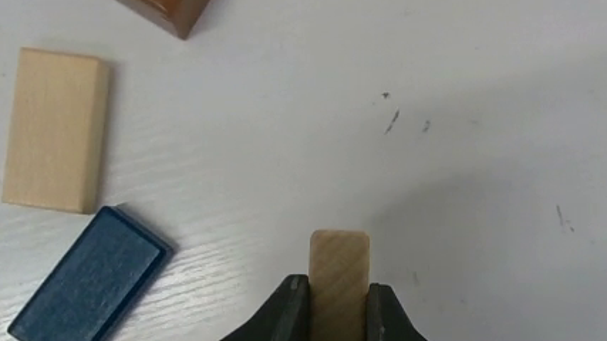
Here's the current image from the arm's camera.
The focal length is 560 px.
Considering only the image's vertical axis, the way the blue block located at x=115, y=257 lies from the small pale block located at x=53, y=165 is down.
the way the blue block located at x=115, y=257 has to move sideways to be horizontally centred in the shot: right.
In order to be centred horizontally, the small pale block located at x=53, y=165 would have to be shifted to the right.
